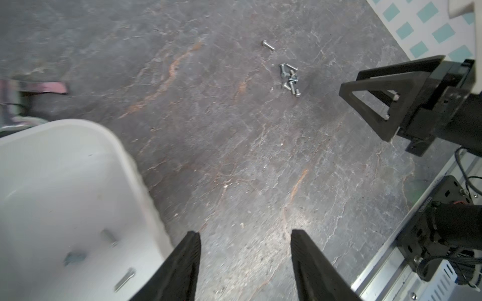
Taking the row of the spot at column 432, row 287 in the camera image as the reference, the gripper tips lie above it.
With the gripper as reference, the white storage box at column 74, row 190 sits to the left.
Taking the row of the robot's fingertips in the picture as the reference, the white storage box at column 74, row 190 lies above it.
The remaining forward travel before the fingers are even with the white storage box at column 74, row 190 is 90 millimeters.
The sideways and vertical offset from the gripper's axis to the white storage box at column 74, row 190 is 197 millimeters to the left and 44 millimeters down.
